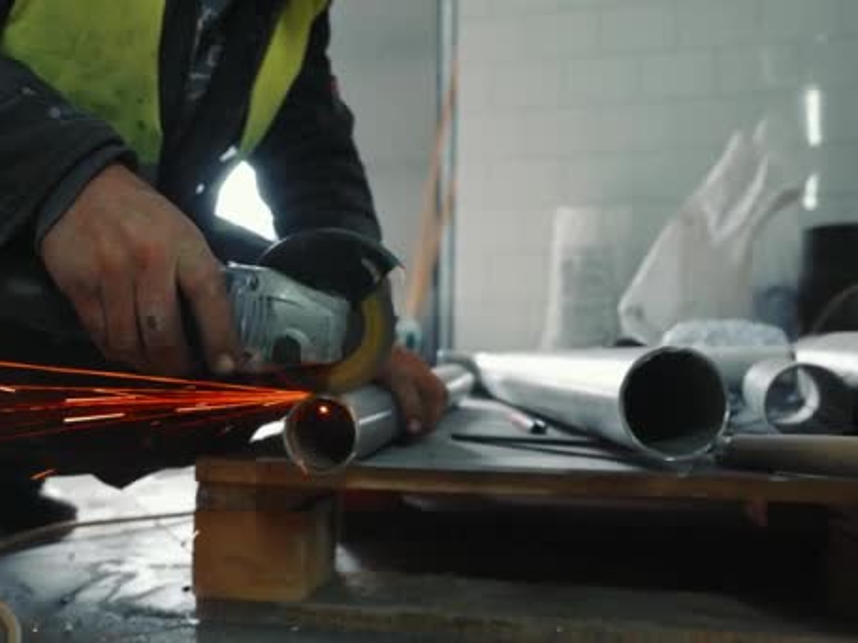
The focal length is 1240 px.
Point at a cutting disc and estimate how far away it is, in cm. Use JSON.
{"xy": [364, 343], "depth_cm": 122.9}
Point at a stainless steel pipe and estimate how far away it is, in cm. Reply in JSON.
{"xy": [618, 395], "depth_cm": 118.7}
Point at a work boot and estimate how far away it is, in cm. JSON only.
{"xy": [17, 504], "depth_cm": 162.5}
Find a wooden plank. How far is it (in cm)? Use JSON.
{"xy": [580, 472], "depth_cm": 114.7}
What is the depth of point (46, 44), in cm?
128.6
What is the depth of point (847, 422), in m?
1.345
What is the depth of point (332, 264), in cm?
114.0
